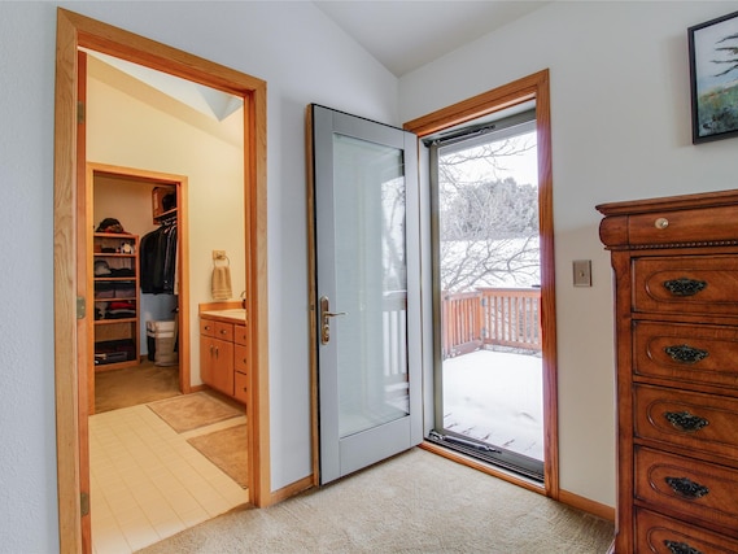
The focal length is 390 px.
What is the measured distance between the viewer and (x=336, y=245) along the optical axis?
7.44 feet

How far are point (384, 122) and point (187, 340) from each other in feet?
9.32

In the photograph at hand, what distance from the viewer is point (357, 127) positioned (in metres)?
2.32

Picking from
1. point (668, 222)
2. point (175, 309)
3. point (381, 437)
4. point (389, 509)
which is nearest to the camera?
point (668, 222)

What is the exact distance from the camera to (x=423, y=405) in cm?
275

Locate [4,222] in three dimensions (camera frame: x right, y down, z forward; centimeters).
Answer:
(-128, -19, 135)

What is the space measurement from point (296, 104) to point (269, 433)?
179cm

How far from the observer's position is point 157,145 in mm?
3806

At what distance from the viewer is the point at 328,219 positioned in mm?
2181

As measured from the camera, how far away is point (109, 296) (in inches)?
199

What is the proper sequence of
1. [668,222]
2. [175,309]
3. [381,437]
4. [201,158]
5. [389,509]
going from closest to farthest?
[668,222]
[389,509]
[381,437]
[201,158]
[175,309]

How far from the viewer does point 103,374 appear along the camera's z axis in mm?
4667

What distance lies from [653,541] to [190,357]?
3.80 meters

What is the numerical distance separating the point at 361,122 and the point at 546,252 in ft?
4.21

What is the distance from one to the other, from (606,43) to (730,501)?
188 cm

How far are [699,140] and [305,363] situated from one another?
2.06 metres

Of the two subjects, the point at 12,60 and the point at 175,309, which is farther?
the point at 175,309

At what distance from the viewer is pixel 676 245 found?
1.27 m

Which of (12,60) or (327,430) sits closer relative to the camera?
(12,60)

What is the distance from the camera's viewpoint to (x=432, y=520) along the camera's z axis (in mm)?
1872

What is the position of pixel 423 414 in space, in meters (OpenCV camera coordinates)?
(0.38, 0.96, 2.75)

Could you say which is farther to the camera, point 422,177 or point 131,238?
point 131,238

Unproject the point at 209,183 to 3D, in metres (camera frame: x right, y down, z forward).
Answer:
(-1.68, -0.98, 4.06)
